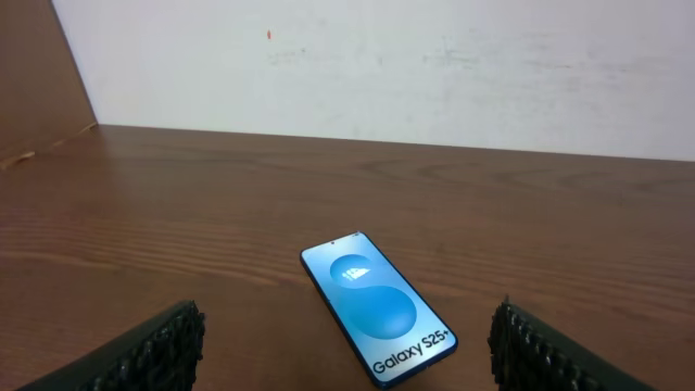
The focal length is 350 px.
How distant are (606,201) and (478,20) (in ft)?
0.996

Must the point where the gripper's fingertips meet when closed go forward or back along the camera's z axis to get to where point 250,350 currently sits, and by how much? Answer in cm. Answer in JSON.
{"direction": "forward", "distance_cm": 17.3}

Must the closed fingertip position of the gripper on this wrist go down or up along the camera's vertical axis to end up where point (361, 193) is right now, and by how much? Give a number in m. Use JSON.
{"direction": "up", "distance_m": 0.036}

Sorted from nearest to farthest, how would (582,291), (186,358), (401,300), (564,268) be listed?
(186,358) → (401,300) → (582,291) → (564,268)

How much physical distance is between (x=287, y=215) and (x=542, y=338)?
0.367 metres

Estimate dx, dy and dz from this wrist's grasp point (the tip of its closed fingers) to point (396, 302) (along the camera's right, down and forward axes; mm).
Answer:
(41, 57, 205)

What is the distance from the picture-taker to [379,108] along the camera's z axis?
582 mm

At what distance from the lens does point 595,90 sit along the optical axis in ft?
1.753

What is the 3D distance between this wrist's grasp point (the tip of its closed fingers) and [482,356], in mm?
219

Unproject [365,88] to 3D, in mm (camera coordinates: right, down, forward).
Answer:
(24, -173, 567)

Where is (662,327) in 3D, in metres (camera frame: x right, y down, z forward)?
(0.262, 0.110, 0.293)

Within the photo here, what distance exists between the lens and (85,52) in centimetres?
58.6

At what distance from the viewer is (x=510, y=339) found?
8.5cm

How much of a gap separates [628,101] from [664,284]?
0.332 m

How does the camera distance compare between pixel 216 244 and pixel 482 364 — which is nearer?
pixel 482 364

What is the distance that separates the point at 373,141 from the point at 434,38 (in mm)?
187

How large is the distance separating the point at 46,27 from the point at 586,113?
865 mm

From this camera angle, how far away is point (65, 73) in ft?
1.929

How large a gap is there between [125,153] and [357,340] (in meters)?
0.494

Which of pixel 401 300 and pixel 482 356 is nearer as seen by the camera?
pixel 482 356

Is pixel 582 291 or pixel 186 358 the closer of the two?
pixel 186 358

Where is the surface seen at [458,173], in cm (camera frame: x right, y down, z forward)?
(16.0, -3.4, 52.1)

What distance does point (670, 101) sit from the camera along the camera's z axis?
533 millimetres

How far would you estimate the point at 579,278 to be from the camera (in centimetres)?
34.0

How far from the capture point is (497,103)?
21.99 inches

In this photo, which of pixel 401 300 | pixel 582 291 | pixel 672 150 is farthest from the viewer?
pixel 672 150

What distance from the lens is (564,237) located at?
15.51 inches
